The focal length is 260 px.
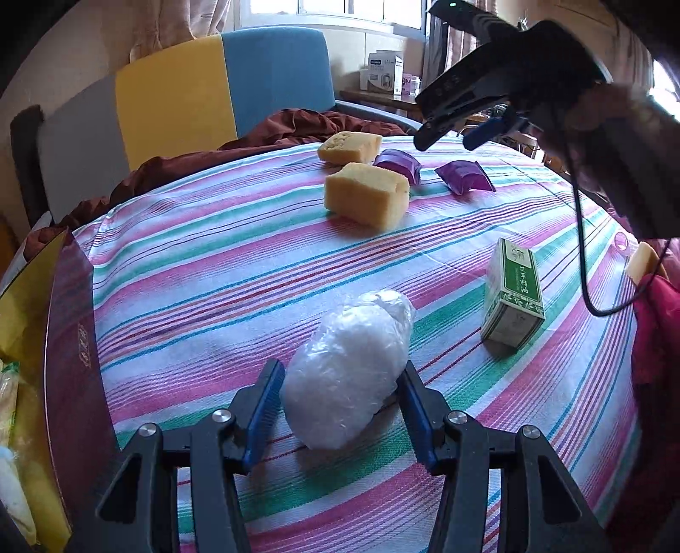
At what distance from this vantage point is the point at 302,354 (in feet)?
0.313

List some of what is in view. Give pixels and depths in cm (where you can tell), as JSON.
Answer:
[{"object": "striped tablecloth", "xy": [220, 272], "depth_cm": 17.0}, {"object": "green carton", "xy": [514, 293], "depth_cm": 12.1}, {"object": "black cable", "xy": [582, 255]}, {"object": "maroon wall", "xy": [69, 340]}]

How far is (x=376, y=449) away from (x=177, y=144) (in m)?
0.912

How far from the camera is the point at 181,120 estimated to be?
1.851 feet

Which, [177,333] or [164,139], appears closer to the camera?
[177,333]

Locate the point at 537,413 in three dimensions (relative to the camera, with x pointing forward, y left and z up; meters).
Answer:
(0.102, -0.110, -0.064)

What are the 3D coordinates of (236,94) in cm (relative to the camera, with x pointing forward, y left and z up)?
(60.0, 32.4, 64.9)

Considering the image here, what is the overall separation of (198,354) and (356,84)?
4.730ft

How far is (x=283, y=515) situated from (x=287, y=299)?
11.8cm

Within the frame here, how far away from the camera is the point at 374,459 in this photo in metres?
0.095

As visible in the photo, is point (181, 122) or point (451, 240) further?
point (181, 122)

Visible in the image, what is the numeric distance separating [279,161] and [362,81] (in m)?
1.132

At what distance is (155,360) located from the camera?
0.120 m

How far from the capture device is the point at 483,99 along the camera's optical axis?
12.3 cm

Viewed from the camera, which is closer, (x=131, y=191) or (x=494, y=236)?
(x=494, y=236)

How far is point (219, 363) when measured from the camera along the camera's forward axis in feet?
0.407

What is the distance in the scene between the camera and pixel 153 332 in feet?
0.434

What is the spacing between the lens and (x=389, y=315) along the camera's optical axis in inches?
4.17
